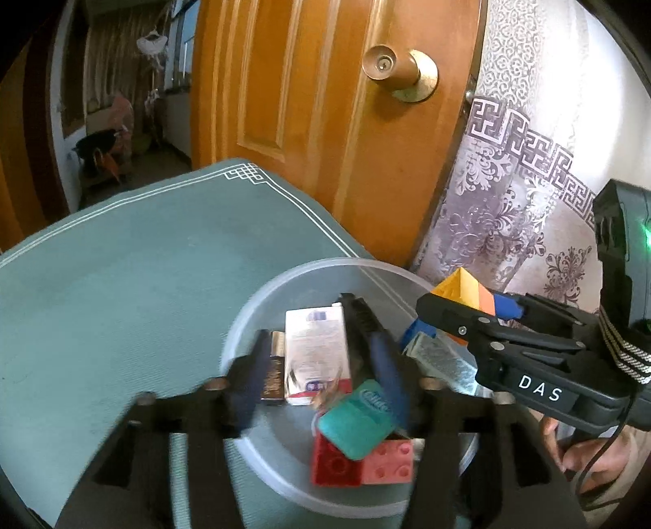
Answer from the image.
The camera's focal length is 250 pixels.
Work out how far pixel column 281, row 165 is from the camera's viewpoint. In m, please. 0.458 m
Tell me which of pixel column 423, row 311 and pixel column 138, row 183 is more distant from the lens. pixel column 138, row 183
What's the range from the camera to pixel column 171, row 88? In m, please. 2.382 m
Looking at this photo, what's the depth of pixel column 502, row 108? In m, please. 0.151 m
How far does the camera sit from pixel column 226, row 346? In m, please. 0.168 m
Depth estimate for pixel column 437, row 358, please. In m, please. 0.159 m
